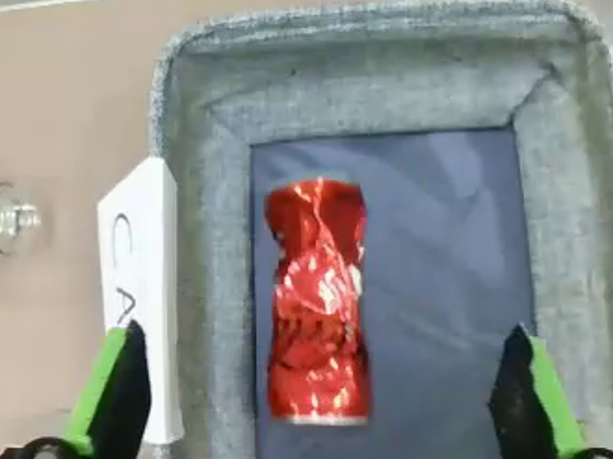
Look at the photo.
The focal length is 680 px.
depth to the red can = 32.8 centimeters.
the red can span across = 4.3 centimeters.
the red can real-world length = 11.8 centimeters.
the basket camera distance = 33.3 centimeters.
